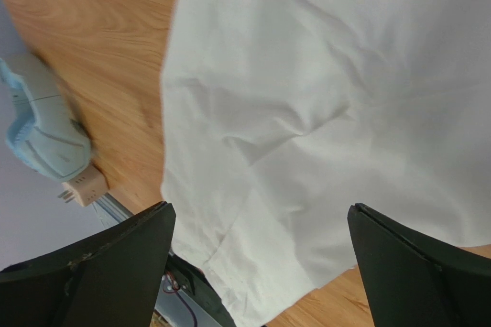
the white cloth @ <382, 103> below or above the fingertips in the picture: above
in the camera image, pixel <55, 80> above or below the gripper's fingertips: above
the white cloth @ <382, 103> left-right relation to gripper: right
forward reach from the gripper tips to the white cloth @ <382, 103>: 4 centimetres
